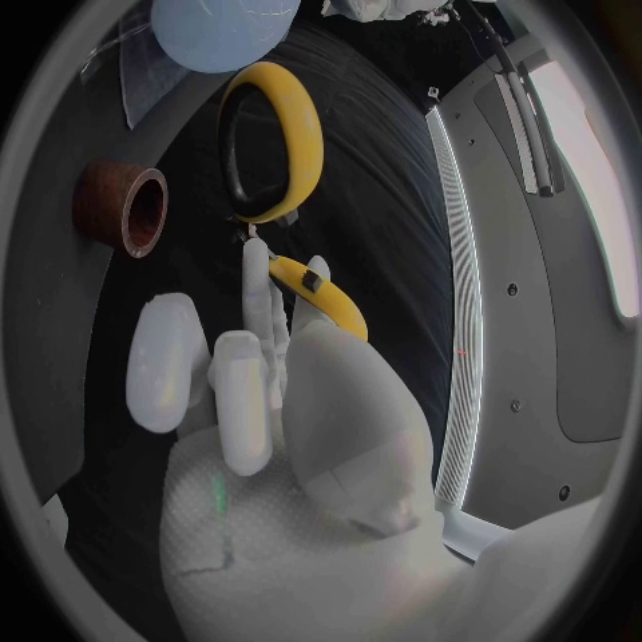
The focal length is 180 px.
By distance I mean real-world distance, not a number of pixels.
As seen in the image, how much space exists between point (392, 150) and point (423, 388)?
1426 millimetres

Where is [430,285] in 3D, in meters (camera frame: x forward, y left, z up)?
(1.082, -0.780, 0.193)

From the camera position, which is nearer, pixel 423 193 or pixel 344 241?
pixel 344 241

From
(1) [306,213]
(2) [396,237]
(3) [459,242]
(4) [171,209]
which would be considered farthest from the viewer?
(3) [459,242]

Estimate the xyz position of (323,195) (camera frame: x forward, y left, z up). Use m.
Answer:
(0.781, -0.032, 0.477)

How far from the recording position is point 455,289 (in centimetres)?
121.4

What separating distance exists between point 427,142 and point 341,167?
170.3 centimetres

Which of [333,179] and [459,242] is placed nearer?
[333,179]

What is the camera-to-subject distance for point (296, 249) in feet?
2.299

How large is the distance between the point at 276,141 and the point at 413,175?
1.176 m

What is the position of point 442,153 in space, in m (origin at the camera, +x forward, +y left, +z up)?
(1.444, -1.466, 1.566)

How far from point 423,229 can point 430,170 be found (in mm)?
821

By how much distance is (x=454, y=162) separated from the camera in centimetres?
130.5

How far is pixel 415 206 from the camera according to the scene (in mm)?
1135

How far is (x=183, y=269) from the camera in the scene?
50.8 cm

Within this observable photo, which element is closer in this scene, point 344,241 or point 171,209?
point 171,209

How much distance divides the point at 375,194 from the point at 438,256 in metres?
0.687

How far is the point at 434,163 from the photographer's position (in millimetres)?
1476

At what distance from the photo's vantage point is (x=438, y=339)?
105.8 centimetres

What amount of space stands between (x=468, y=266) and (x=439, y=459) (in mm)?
1214

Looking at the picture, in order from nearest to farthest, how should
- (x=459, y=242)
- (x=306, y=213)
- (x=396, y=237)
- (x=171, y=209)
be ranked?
(x=171, y=209) → (x=306, y=213) → (x=396, y=237) → (x=459, y=242)

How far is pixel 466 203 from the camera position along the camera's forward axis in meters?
1.186

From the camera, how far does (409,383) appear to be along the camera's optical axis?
892mm
